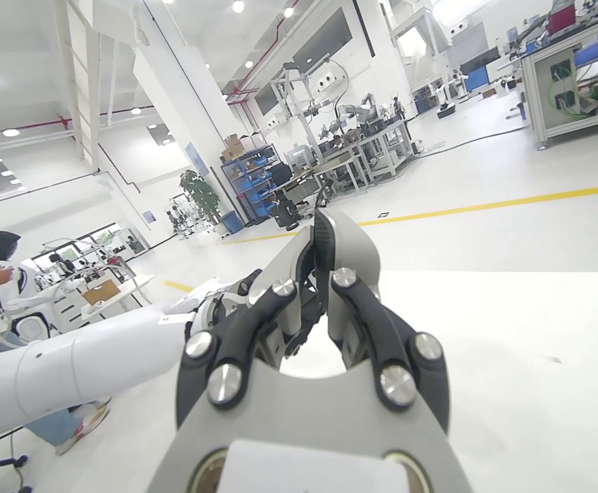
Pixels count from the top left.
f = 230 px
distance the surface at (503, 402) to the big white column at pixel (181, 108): 4.92 m.
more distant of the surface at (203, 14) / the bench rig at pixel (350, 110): The surface at (203, 14).
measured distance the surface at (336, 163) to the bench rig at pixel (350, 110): 0.87 m.
